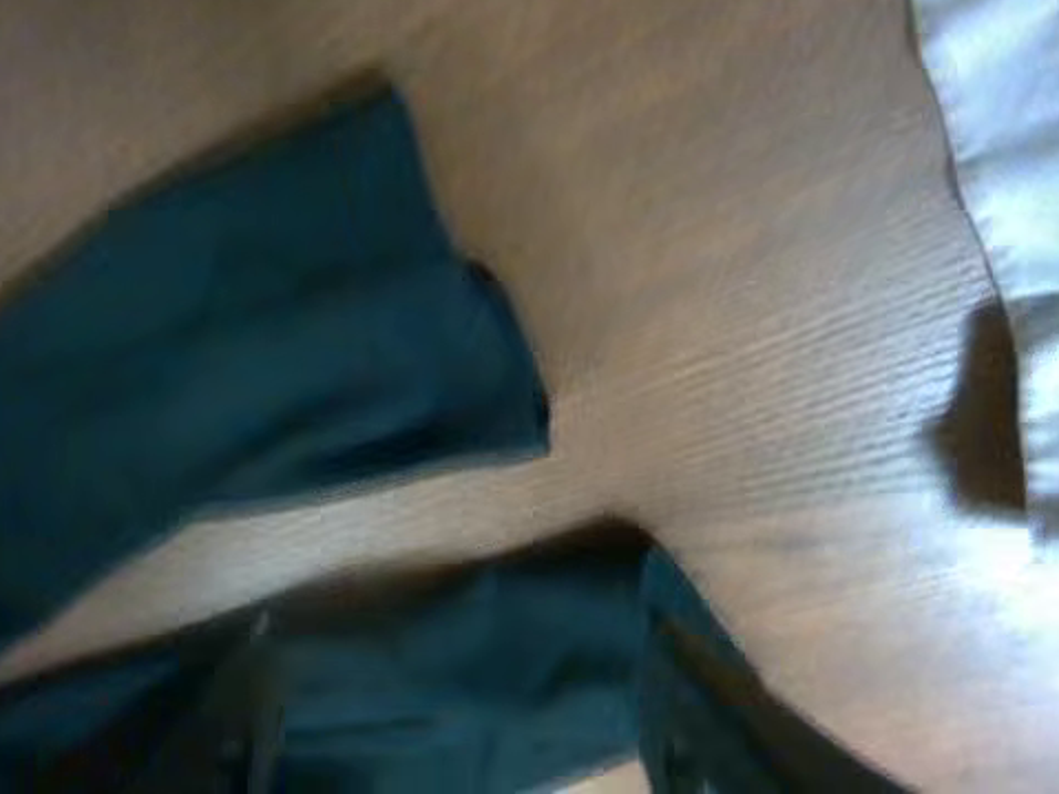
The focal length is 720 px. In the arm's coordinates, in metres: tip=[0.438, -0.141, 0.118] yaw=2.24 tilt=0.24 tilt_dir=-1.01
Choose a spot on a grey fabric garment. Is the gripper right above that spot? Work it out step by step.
Grey fabric garment: pixel (1049, 65)
Going straight down, the gripper lands at: (561, 349)
Offset right in the picture ≈ 0.097 m
Offset up in the picture ≈ 0.075 m
Picture right, in the arm's axes = (cos(yaw), sin(yaw)) = (cos(2.24), sin(2.24)) = (-0.620, 0.784)
Picture up, in the arm's axes = (-sin(yaw), cos(yaw)) = (-0.784, -0.620)
Move = offset right * picture right + offset up * picture up = 0.097 * (-0.620, 0.784) + 0.075 * (-0.784, -0.620) = (-0.119, 0.030) m
Target = tip + move = (0.438, -0.141) + (-0.119, 0.030) = (0.319, -0.111) m
Distance to move = sqrt((-0.119)^2 + 0.030^2) = 0.123 m
Lined up (within 0.02 m)? 0.123 >= 0.02, so no
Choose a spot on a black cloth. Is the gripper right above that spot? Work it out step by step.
Black cloth: pixel (264, 350)
Going straight down, the gripper lands at: (561, 349)
Offset right in the picture ≈ -0.094 m
Offset up in the picture ≈ -0.009 m
Picture right, in the arm's axes = (cos(yaw), sin(yaw)) = (cos(2.24), sin(2.24)) = (-0.620, 0.784)
Picture up, in the arm's axes = (-sin(yaw), cos(yaw)) = (-0.784, -0.620)
Move = offset right * picture right + offset up * picture up = -0.094 * (-0.620, 0.784) + (-0.009) * (-0.784, -0.620) = (0.065, -0.068) m
Target = tip + move = (0.438, -0.141) + (0.065, -0.068) = (0.503, -0.209) m
Distance to move = sqrt(0.065^2 + (-0.068)^2) = 0.094 m
Lined up (within 0.02 m)? 0.094 >= 0.02, so no
